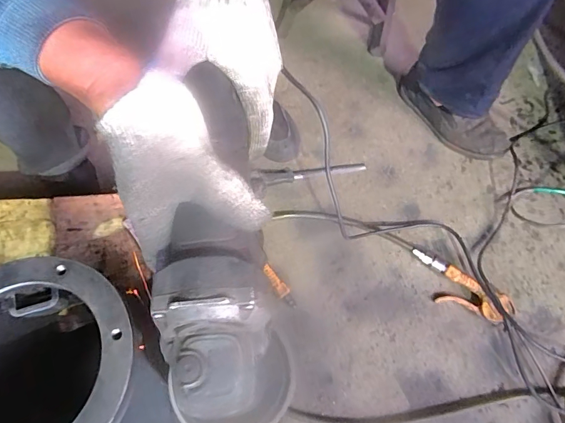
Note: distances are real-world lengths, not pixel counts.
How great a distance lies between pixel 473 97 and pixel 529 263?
1.052 ft

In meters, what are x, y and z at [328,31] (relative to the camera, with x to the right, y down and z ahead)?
(0.113, -0.440, 0.982)

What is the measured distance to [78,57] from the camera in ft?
0.815

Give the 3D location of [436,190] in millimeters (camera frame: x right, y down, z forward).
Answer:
(308, -43, 806)

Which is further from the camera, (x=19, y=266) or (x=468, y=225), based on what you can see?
(x=468, y=225)

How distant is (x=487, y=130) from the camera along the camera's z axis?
81.1 cm

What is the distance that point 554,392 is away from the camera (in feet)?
2.060

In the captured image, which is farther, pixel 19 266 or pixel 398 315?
pixel 398 315

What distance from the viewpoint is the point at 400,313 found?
70.5 centimetres

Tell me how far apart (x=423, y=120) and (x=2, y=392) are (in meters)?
0.840

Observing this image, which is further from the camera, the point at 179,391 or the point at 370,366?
the point at 370,366

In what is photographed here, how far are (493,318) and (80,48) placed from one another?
69.8 cm

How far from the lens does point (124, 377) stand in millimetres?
290

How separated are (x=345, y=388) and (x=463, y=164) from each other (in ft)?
1.646

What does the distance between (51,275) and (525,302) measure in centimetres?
72.3

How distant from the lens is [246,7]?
30.2 centimetres

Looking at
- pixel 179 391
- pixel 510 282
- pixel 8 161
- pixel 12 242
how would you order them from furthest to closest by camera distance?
pixel 8 161 → pixel 510 282 → pixel 12 242 → pixel 179 391

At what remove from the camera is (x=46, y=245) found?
62.3 centimetres

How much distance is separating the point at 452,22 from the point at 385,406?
2.011 ft

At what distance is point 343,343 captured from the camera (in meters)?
0.690

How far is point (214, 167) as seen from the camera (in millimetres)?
240

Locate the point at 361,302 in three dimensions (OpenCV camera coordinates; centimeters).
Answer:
(14.0, 16.2, 71.7)

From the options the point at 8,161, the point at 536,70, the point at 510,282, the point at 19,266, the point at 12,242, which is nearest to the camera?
the point at 19,266
